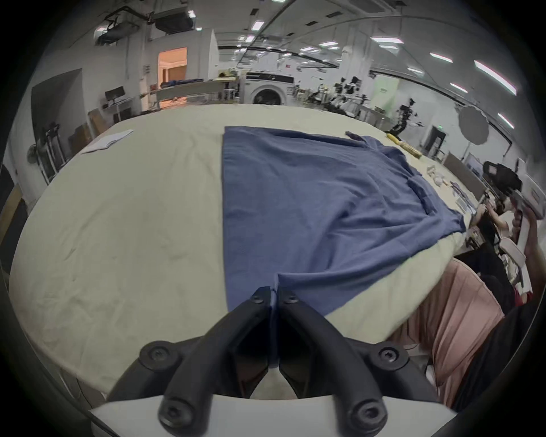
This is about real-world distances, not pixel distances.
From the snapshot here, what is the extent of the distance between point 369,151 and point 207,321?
0.571 m

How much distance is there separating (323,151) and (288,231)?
0.843ft

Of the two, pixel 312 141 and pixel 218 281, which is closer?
pixel 218 281

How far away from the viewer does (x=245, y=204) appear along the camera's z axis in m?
0.198

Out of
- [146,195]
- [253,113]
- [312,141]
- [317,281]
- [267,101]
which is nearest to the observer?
[317,281]

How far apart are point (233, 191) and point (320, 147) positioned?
0.873 feet

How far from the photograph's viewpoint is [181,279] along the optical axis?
123mm

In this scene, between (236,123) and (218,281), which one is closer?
(218,281)

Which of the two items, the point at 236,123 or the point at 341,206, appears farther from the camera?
the point at 236,123

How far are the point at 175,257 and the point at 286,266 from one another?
0.110m

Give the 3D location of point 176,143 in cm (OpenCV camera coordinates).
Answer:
(-22.7, -17.7, 30.7)

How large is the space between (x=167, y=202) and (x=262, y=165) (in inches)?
6.33

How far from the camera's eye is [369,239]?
6.30 inches

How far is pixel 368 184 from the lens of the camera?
0.263 meters

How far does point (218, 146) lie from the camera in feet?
1.006

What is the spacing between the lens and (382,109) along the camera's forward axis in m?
3.498

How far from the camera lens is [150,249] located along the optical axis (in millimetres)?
133

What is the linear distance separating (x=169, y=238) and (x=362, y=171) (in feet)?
1.132

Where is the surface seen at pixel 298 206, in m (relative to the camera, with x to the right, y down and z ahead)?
(0.033, -0.017, 0.212)

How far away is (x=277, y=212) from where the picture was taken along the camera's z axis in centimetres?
20.0

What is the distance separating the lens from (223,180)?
227 millimetres

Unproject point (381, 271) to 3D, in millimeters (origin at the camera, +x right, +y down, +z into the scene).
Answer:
(114, 55, 140)

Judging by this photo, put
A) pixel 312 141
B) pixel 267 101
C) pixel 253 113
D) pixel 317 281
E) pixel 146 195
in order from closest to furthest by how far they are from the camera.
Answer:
1. pixel 317 281
2. pixel 146 195
3. pixel 312 141
4. pixel 253 113
5. pixel 267 101
